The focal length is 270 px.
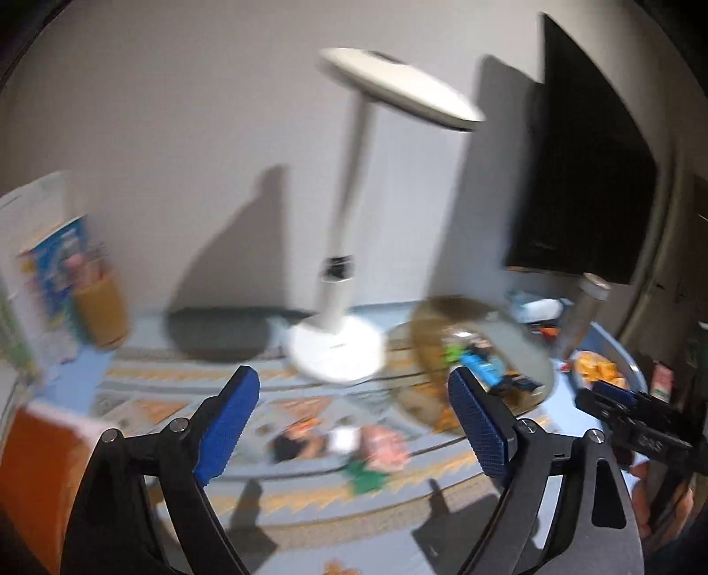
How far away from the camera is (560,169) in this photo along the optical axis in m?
0.344

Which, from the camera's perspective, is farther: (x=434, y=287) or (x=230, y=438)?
(x=434, y=287)

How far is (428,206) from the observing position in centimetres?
44.7

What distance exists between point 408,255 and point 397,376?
22.0 cm

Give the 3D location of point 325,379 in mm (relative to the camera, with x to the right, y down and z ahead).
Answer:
(-34, 115, 360)

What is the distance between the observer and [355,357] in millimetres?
398

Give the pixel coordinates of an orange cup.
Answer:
[100, 305]

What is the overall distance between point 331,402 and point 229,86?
466mm

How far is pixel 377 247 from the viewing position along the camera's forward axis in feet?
1.532

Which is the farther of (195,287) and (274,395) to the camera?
(195,287)

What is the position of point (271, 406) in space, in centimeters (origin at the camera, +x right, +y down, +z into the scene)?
(-10.1, 14.2, 31.8)

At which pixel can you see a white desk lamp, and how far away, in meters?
[336,350], 0.407 meters

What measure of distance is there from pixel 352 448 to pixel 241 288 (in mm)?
318

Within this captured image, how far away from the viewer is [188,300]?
425 millimetres

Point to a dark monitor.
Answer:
(584, 168)

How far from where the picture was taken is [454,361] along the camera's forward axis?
0.412 meters

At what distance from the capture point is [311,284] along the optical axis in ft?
1.555

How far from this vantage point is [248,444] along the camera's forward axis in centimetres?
26.3

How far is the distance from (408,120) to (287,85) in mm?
194
